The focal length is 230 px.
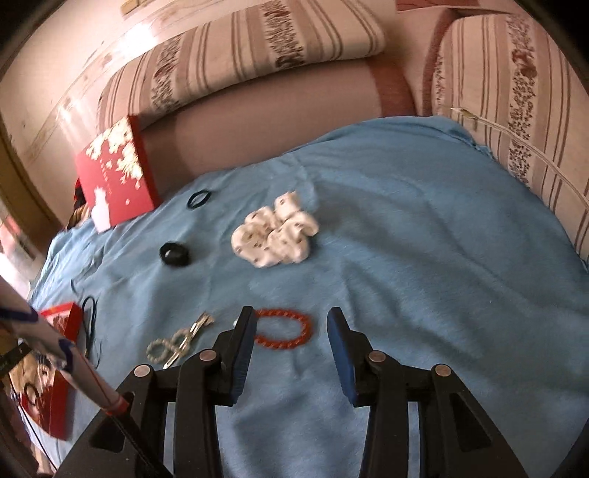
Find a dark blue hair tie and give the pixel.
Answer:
(199, 199)

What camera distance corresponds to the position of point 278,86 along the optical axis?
1.232 ft

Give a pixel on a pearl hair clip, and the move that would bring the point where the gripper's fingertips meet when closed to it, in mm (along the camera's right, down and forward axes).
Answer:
(180, 340), offset (-118, 55, 79)

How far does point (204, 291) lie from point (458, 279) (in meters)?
0.265

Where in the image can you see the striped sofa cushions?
(236, 55)

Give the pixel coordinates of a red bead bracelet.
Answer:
[285, 329]

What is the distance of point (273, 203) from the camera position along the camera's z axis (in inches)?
12.40

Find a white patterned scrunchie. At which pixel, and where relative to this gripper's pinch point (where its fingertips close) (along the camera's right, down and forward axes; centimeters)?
(276, 234), offset (-1.6, -5.7, 10.2)

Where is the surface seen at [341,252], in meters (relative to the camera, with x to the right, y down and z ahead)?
(0.050, -0.002, 0.223)

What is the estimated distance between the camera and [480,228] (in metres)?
0.189

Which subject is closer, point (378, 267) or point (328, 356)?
point (328, 356)

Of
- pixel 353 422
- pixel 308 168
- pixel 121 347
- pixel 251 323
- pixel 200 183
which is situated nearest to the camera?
pixel 251 323

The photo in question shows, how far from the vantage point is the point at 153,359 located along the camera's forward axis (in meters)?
0.197

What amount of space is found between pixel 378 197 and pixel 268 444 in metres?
0.284

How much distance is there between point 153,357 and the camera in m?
0.198

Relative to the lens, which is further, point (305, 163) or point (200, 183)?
point (200, 183)

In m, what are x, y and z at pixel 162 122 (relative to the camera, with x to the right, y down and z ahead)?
(-0.306, -0.316, 0.410)

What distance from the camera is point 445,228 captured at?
20.6 cm

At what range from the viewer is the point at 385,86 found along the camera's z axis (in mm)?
365

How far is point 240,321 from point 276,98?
46.1 cm

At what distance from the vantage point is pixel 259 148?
0.456m

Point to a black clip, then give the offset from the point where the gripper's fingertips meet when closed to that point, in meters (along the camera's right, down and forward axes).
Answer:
(175,254), offset (-0.150, -0.037, 0.137)

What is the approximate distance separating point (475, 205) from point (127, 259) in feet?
1.737
